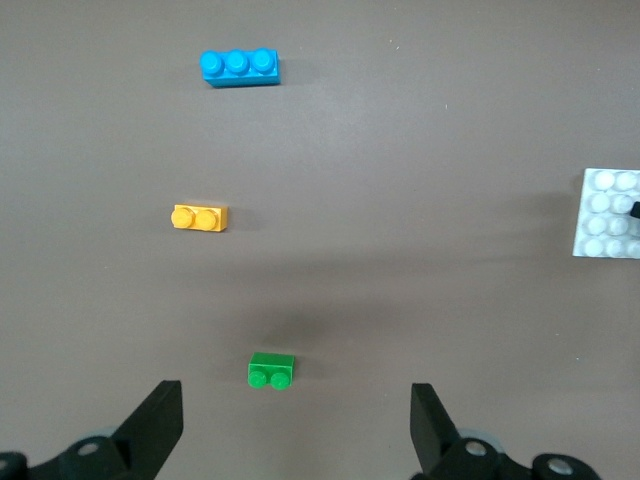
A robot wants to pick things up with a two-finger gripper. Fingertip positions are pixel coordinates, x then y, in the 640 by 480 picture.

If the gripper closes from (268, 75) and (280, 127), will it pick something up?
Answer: No

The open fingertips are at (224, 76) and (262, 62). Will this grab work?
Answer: No

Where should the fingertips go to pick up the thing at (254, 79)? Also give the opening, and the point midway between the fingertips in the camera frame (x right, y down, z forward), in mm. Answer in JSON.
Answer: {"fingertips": [[241, 47], [244, 90]], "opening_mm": 53, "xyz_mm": [-103, -227, 500]}

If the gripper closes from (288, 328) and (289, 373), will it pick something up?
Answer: No

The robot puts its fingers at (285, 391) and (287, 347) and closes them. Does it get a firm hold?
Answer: Yes

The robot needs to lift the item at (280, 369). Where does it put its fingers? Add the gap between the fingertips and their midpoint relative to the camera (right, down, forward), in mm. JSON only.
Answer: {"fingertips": [[269, 387], [274, 348]], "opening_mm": 64, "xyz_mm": [-77, 185, 577]}

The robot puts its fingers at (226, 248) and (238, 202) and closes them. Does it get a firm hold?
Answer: No

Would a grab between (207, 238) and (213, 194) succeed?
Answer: Yes

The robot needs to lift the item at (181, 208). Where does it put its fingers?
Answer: [[202, 234], [203, 198]]

